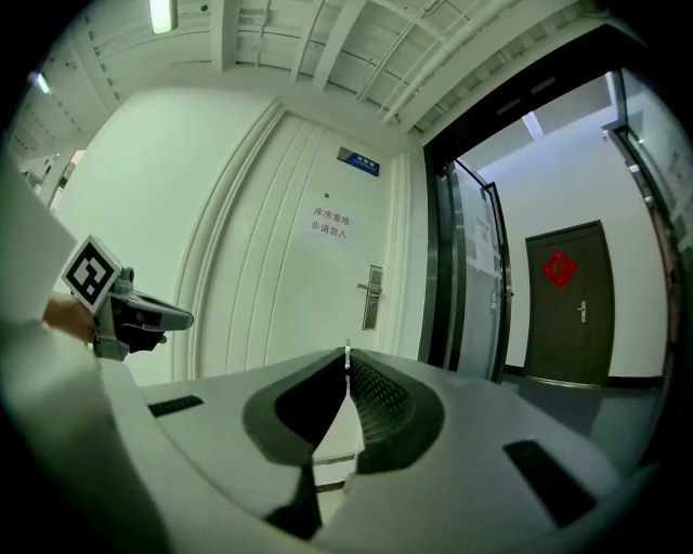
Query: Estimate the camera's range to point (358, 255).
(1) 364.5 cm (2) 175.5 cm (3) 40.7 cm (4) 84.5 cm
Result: (4) 84.5 cm
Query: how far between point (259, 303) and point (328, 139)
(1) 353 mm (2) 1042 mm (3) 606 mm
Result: (2) 1042 mm
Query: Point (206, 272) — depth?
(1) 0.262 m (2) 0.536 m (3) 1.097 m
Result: (2) 0.536 m
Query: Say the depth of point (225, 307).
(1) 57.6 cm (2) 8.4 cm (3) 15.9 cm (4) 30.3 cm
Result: (1) 57.6 cm
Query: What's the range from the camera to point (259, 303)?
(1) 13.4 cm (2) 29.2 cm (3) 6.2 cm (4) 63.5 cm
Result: (4) 63.5 cm
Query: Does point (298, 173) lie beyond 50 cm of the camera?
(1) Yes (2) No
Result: (1) Yes
